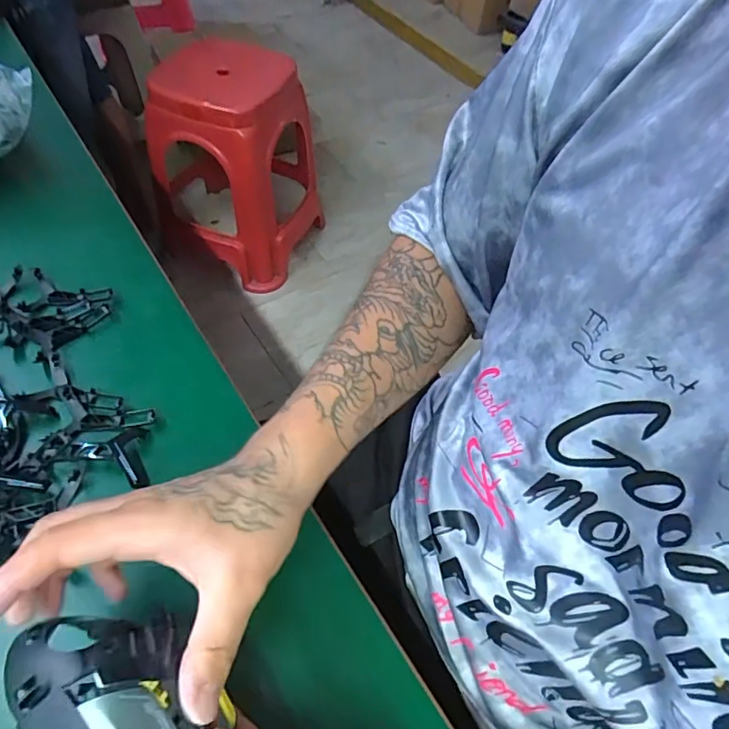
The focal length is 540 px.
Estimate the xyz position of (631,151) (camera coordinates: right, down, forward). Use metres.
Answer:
(0.109, -0.087, 0.232)

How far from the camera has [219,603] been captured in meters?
0.251

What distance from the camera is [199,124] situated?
114.6 cm

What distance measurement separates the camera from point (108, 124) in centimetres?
132.3

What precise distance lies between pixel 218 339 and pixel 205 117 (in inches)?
19.29

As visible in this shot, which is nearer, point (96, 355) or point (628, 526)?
point (628, 526)

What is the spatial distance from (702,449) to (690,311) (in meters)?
0.058

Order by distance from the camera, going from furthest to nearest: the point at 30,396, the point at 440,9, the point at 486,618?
the point at 440,9 > the point at 30,396 > the point at 486,618

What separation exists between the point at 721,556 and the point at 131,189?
157.5cm

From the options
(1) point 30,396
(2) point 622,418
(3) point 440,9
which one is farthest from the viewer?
(3) point 440,9

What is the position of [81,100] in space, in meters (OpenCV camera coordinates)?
(-0.615, -0.570, 1.164)

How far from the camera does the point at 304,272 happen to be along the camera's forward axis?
1.532 meters

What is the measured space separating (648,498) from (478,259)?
177 millimetres

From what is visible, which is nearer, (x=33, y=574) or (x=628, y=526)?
(x=33, y=574)

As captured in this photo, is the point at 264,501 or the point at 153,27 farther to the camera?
the point at 153,27

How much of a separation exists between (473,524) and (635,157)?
0.226 metres

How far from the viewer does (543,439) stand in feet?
0.923

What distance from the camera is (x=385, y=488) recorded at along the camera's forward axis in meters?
0.492

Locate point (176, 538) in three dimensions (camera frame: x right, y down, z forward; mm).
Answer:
(-92, 85, 255)

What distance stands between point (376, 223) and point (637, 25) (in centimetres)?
145.6

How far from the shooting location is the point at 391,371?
1.207ft

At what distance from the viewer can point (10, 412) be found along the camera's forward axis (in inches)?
15.40

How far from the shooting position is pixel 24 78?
49.6 cm
